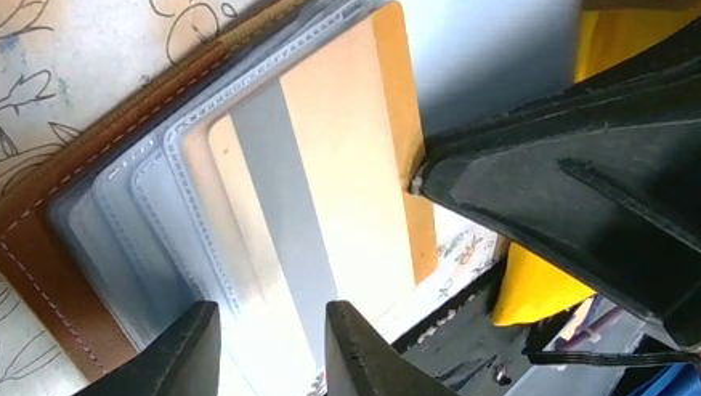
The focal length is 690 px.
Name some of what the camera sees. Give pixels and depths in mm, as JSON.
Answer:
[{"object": "open card holder", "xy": [36, 249], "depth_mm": 115}, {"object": "tan card", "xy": [348, 140], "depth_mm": 156}]

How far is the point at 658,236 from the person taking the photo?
0.19 metres

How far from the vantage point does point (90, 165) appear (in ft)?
0.38

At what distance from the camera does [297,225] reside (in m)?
0.16

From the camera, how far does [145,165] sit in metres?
0.12

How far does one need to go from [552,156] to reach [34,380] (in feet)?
0.42

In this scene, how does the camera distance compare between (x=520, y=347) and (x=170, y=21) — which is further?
(x=520, y=347)

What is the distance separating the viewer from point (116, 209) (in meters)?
0.12

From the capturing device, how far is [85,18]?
109 mm

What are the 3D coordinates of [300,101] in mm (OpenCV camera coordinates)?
(-11, -19, 141)

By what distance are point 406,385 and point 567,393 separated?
545 mm

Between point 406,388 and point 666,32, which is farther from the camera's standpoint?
point 666,32

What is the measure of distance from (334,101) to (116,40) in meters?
0.05

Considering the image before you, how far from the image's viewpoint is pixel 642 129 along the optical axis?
0.17 meters

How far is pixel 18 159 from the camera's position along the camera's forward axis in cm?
10.9

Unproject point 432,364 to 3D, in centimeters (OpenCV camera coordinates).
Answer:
(3.5, 7.4, 30.9)
